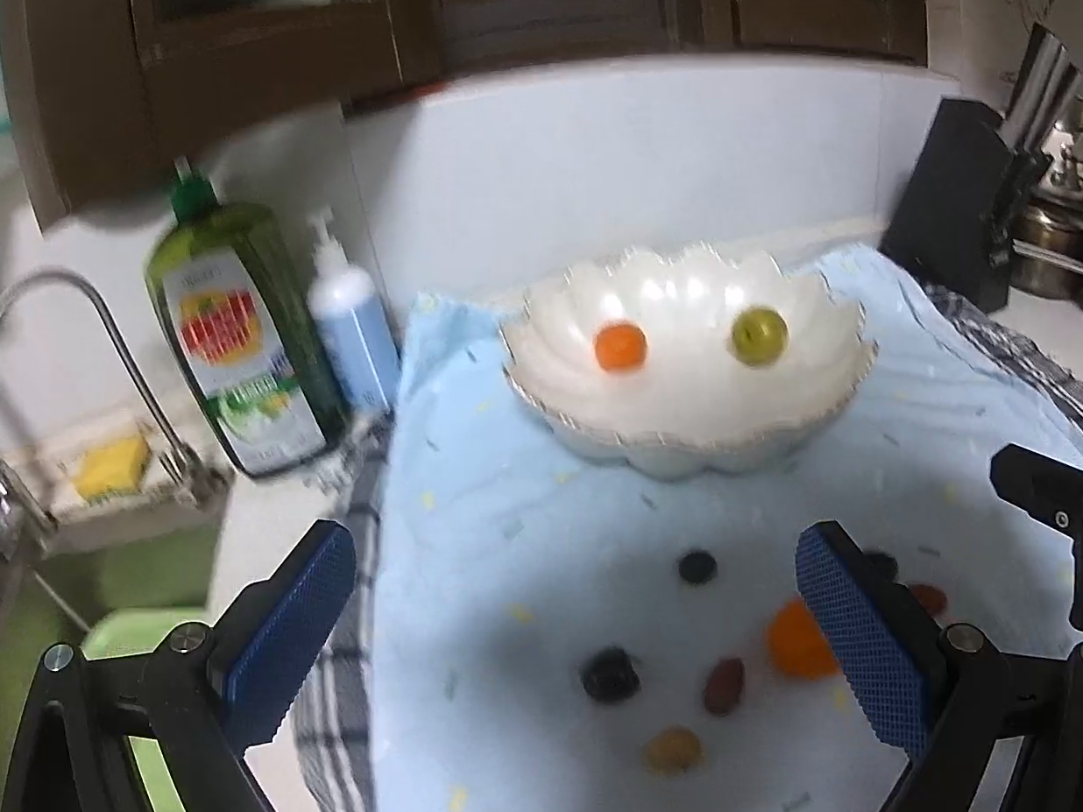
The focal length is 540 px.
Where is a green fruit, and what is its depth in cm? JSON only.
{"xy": [759, 331], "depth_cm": 41.8}
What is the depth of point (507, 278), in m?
0.504
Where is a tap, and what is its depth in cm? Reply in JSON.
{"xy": [185, 465], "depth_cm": 37.9}
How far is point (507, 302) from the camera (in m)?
0.509
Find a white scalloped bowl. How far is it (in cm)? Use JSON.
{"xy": [696, 410], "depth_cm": 40.6}
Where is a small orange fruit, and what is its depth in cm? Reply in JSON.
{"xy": [798, 647], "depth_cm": 21.6}
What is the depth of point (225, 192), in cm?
37.0
